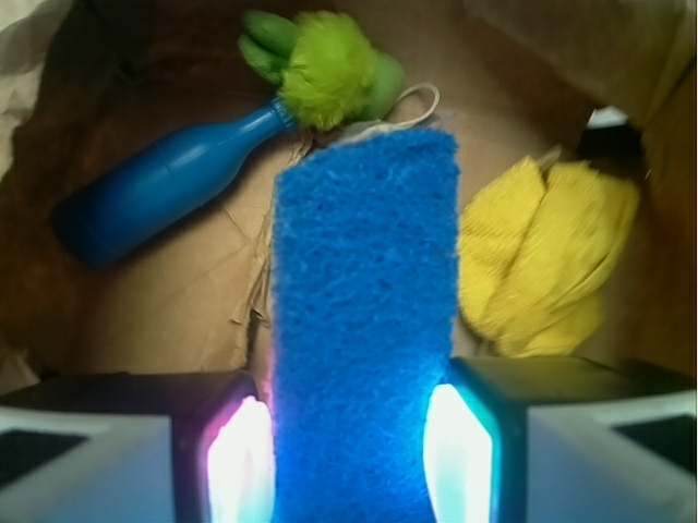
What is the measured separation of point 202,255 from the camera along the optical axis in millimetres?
164

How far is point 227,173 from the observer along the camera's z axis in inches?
6.01

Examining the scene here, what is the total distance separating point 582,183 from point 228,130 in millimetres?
146

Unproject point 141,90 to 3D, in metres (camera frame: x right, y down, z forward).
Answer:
(-0.095, -0.088, 0.172)

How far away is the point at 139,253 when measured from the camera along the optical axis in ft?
0.532

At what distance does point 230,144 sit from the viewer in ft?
0.491

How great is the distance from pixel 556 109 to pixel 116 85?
215 mm

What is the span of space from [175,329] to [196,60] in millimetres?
130

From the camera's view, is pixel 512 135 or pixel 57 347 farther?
pixel 512 135

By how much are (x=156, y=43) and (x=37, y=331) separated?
0.137m

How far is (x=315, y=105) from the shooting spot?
0.138m

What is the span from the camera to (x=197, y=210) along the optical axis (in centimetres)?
16.7

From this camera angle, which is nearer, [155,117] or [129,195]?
[129,195]

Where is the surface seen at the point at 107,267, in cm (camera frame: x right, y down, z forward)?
(-10.2, 0.0, 16.0)

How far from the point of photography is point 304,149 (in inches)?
6.70

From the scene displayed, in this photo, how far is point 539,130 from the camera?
0.180 m

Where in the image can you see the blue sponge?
[365,326]
